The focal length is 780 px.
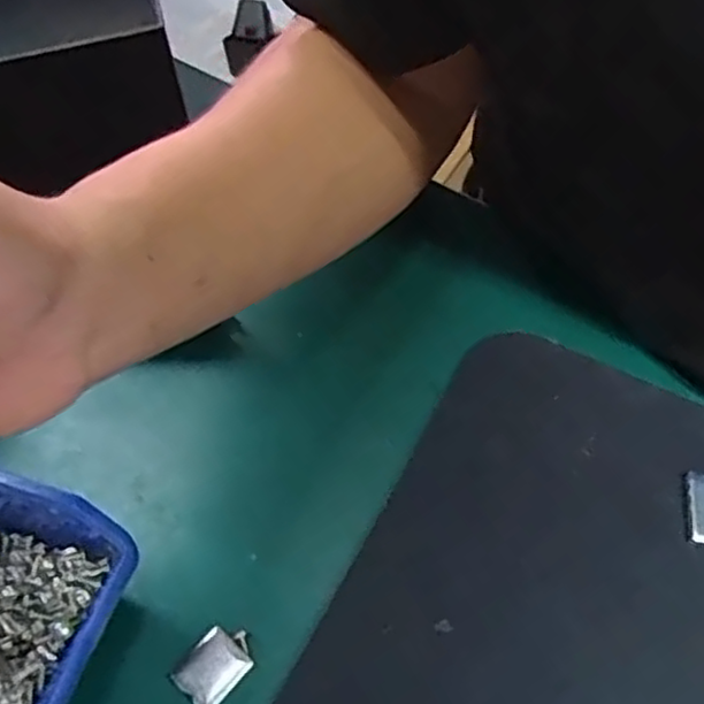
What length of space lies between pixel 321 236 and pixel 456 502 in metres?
0.121

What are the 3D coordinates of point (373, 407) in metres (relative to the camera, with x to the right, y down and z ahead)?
(0.009, 0.024, 0.343)

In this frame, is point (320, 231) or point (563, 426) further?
point (563, 426)

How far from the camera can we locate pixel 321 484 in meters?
0.329

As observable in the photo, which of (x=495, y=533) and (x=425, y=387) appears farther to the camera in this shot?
(x=425, y=387)

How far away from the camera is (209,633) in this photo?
0.971 ft

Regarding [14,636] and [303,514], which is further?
[303,514]

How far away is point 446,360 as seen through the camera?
352mm

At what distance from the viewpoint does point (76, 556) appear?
280mm

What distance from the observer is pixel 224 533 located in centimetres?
31.9

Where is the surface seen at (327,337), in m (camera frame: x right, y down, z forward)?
(-0.011, -0.007, 0.360)

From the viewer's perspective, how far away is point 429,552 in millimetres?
311

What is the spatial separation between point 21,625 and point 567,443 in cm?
21.8

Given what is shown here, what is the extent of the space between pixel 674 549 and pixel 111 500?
22.5cm

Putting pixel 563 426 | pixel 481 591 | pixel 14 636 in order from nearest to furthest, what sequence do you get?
pixel 14 636
pixel 481 591
pixel 563 426

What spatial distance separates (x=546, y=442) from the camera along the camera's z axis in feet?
1.090

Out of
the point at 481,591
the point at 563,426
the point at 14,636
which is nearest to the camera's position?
the point at 14,636

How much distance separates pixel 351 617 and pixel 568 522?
0.307 feet

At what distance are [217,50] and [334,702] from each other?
0.757 meters

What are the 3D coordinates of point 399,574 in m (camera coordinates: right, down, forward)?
(0.018, 0.085, 0.306)

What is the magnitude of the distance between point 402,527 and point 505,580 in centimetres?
4.4

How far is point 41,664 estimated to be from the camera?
0.263 metres

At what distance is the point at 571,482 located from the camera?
0.324m
